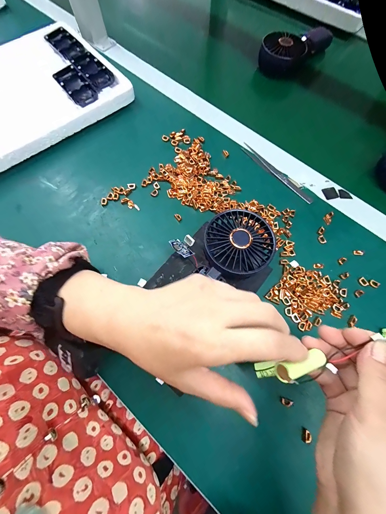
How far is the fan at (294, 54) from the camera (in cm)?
46.8
